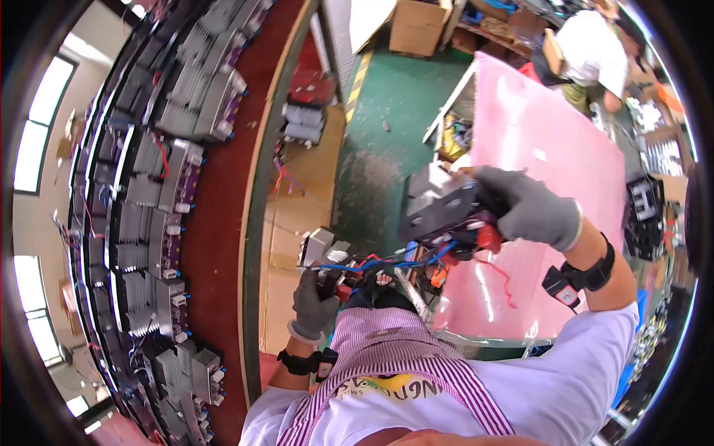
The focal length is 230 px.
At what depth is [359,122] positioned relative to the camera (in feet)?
4.155

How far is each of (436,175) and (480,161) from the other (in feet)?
0.863

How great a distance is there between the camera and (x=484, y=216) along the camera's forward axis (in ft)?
0.662

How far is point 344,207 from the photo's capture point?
1.248 meters

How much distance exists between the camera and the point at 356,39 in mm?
1263

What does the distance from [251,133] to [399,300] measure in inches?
38.81

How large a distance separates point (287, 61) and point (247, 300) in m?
0.397

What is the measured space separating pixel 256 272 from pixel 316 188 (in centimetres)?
39.1

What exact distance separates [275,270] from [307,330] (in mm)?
400

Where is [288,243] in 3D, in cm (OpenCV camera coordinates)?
(-20.7, 7.3, 68.9)

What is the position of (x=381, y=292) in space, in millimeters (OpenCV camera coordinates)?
(136, 385, 1157)

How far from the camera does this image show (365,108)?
1255 millimetres

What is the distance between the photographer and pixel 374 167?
4.142 feet

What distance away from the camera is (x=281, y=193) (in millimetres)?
684

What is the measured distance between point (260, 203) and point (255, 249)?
0.228ft

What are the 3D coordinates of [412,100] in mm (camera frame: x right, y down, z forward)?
(347, -727, 1229)

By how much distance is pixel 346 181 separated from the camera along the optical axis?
49.46 inches

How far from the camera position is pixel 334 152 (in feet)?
2.277
